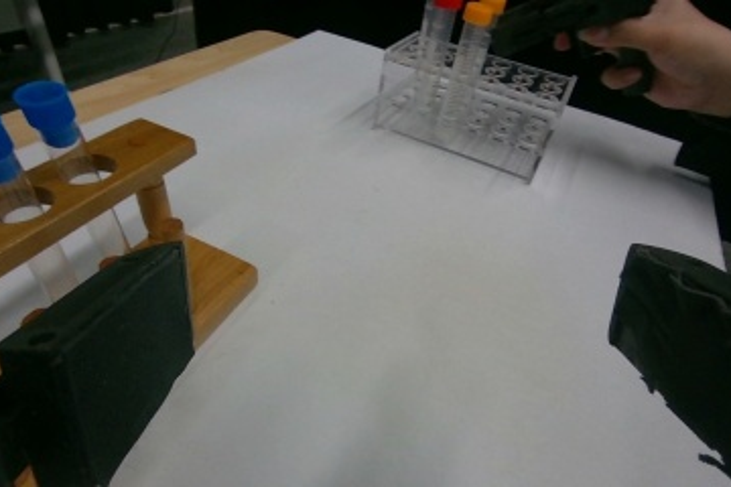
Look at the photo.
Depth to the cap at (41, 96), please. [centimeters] Approximately 15.7 cm.
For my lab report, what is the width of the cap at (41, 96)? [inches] Approximately 0.6 in.
